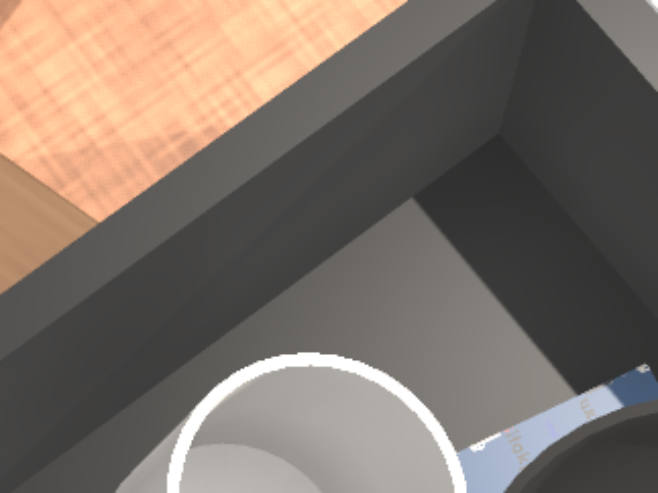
[request] Depth estimate for the spot at pixel <329, 473>, please.
A. 153.6 inches B. 22.8 inches C. 81.3 inches D. 43.1 inches
[reply] B
[request] the depth at the spot at pixel <616, 318>?
A. 11.5 inches B. 53.9 inches C. 5.3 inches D. 24.9 inches
[reply] D
[request] The spot at pixel <335, 3> and the spot at pixel <616, 318>: distance?
A. 5.2 inches B. 7.4 inches
[reply] A
